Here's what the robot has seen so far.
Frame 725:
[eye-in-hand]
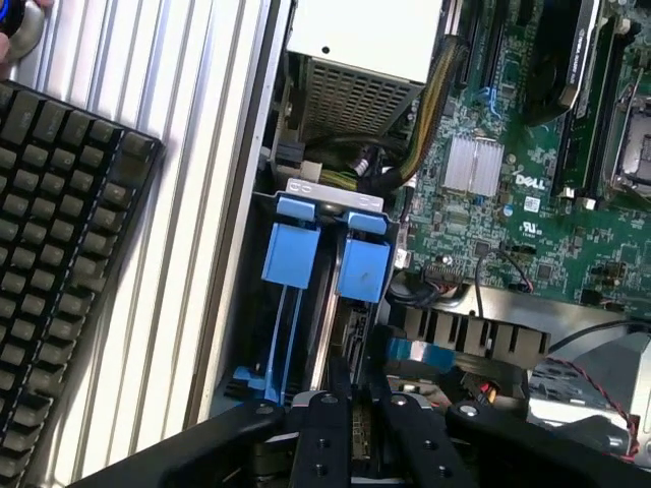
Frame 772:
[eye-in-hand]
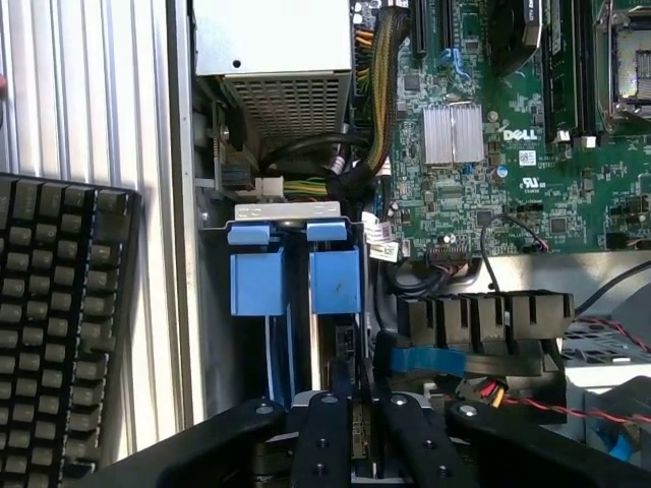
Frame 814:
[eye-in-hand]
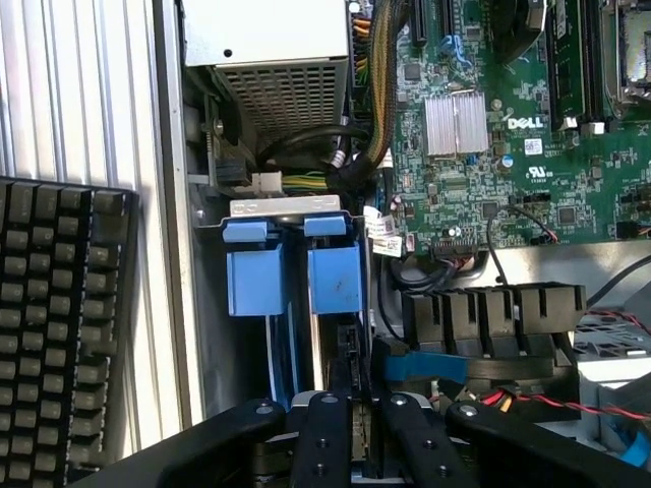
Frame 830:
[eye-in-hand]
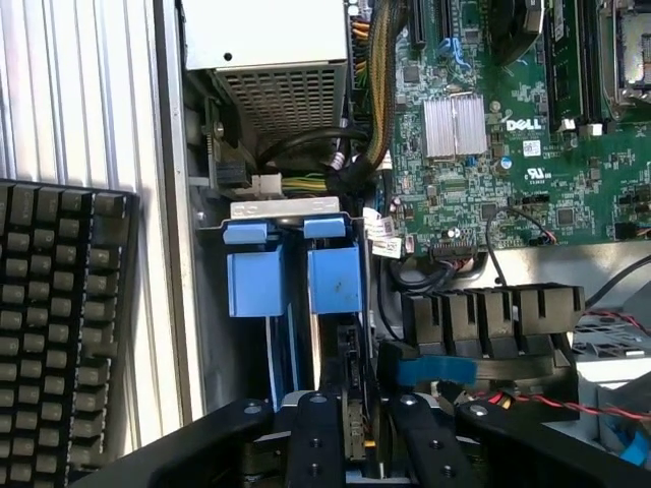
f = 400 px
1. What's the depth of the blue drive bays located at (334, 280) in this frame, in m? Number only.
0.164
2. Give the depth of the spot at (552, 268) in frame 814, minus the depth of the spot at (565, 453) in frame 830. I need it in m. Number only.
0.233
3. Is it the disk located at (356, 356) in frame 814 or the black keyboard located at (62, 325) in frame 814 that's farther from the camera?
black keyboard
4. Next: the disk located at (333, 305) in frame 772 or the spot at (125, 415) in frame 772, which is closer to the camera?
disk located at (333, 305) in frame 772
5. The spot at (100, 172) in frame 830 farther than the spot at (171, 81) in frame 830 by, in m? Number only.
0.175
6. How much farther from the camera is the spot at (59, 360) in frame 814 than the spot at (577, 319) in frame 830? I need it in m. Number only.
0.062
